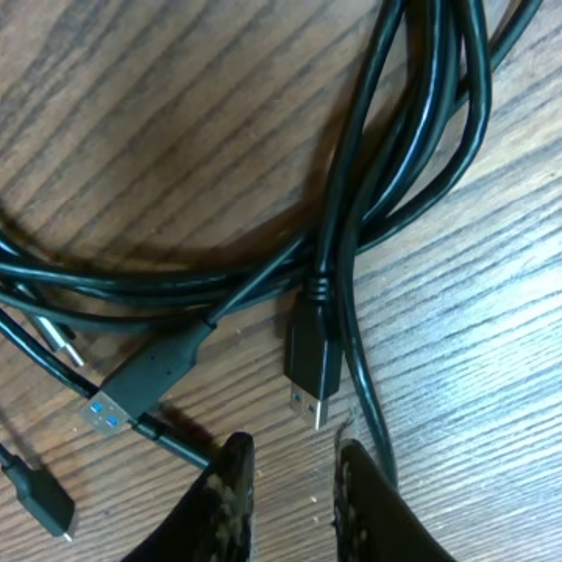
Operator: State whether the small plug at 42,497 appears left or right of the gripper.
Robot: Left
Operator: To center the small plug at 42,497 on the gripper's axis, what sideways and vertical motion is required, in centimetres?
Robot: Left by 9.0 centimetres, then down by 7.3 centimetres
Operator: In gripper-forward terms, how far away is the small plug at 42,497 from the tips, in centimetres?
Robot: ~5.4 centimetres
